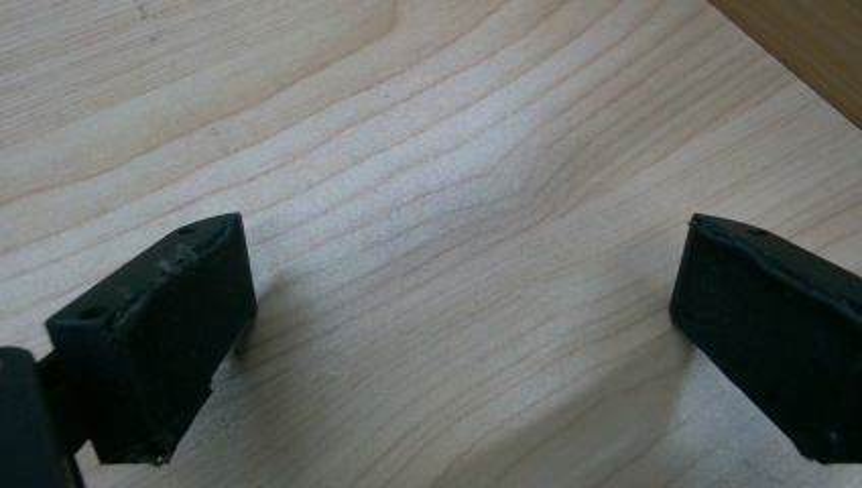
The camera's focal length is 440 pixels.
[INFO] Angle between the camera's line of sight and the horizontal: 68 degrees
